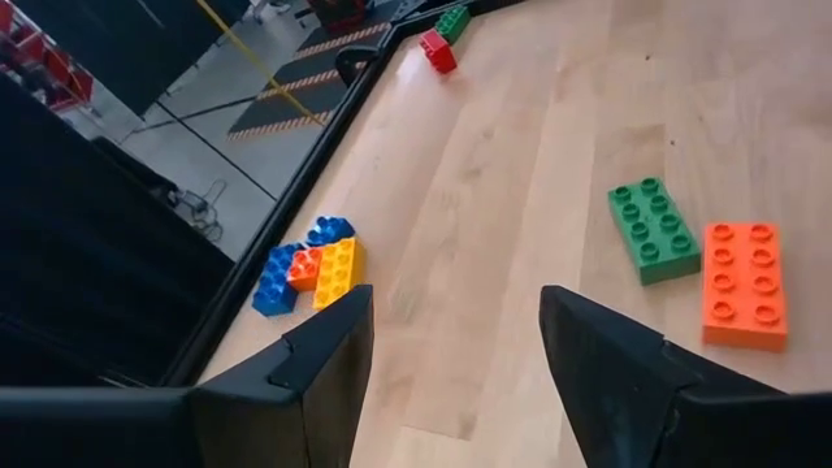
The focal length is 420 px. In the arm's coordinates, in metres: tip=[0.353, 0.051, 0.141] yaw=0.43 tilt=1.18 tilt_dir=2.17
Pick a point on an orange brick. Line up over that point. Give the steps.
Orange brick: at (745, 282)
Going straight down, the gripper lands: below the picture
Offset right in the picture ~ 0.109 m
Offset up in the picture ~ 0.065 m
Picture right, in the arm's axes = (cos(yaw), sin(yaw)) = (cos(0.43), sin(0.43)) = (0.909, 0.417)
Picture up, in the arm's axes = (-sin(yaw), cos(yaw)) = (-0.417, 0.909)
Move = offset right * picture right + offset up * picture up = 0.109 * (0.909, 0.417) + 0.065 * (-0.417, 0.909) = (0.072, 0.105) m
Goal = tip + move = (0.353, 0.051) + (0.072, 0.105) = (0.425, 0.156) m
Length of the move = sqrt(0.072**2 + 0.105**2) = 0.127 m
Lined up before the move (within 0.02 m)? 0.127 >= 0.02, so no
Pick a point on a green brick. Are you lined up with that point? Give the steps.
Green brick: at (655, 228)
Going straight down, the gripper lands: below the picture
Offset right in the picture ~ 0.086 m
Offset up in the picture ~ 0.113 m
Picture right, in the arm's axes = (cos(yaw), sin(yaw)) = (cos(0.43), sin(0.43)) = (0.909, 0.417)
Picture up, in the arm's axes = (-sin(yaw), cos(yaw)) = (-0.417, 0.909)
Move = offset right * picture right + offset up * picture up = 0.086 * (0.909, 0.417) + 0.113 * (-0.417, 0.909) = (0.031, 0.139) m
Goal = tip + move = (0.353, 0.051) + (0.031, 0.139) = (0.384, 0.190) m
Length of the move = sqrt(0.031**2 + 0.139**2) = 0.142 m
Lined up (within 0.02 m)? 0.142 >= 0.02, so no
